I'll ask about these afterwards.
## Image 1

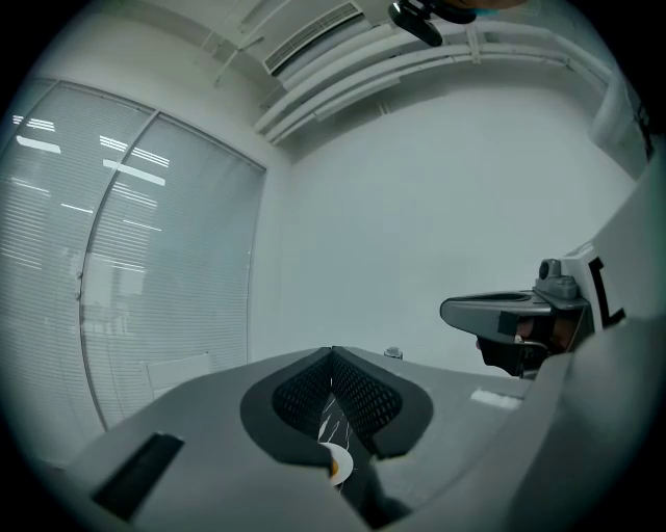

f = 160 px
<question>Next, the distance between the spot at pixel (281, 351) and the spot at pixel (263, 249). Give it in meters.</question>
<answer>0.845 m.</answer>
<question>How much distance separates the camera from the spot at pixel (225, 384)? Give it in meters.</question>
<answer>0.048 m.</answer>
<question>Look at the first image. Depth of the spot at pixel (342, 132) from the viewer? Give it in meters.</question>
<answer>1.216 m.</answer>
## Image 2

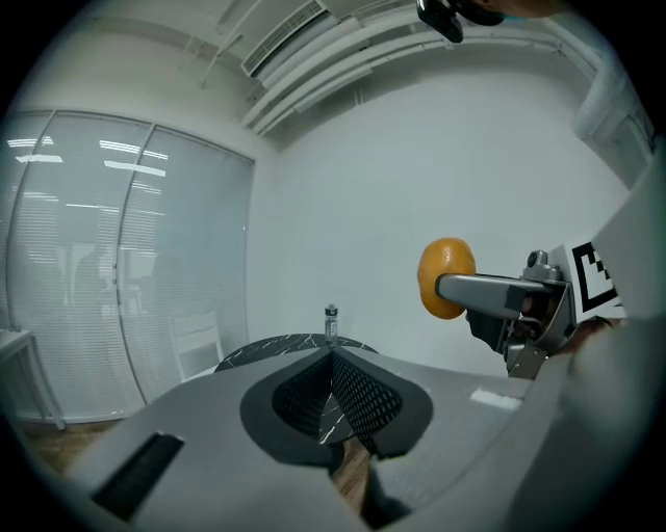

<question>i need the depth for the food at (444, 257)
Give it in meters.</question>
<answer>0.139 m.</answer>
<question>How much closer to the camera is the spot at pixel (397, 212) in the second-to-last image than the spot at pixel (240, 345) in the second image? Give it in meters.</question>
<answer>0.523 m.</answer>
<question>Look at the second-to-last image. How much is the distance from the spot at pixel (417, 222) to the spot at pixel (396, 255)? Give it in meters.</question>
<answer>0.206 m.</answer>
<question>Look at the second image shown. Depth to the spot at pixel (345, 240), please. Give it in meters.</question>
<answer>1.050 m.</answer>
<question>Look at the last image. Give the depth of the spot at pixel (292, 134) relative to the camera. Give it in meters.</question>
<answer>1.546 m.</answer>
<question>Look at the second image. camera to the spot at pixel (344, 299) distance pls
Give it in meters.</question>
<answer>1.033 m.</answer>
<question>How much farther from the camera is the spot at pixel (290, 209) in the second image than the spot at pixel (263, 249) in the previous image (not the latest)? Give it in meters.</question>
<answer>0.191 m.</answer>
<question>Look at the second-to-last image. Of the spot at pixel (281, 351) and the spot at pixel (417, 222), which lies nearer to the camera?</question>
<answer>The spot at pixel (417, 222).</answer>
